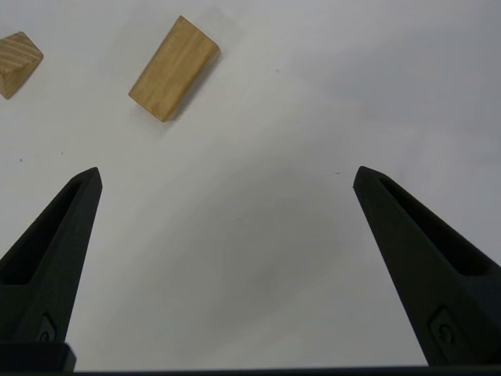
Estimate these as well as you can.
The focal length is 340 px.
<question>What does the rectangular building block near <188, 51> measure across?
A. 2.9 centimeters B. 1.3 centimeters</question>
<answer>A.</answer>
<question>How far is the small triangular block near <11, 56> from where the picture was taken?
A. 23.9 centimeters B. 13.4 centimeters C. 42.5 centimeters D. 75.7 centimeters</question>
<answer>A.</answer>
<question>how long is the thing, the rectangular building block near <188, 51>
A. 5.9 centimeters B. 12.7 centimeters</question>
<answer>A.</answer>
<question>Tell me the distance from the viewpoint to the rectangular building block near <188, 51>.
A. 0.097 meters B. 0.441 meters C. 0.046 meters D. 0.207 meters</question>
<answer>D.</answer>
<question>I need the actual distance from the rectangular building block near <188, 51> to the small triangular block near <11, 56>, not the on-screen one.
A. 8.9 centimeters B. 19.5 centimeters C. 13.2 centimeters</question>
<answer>C.</answer>
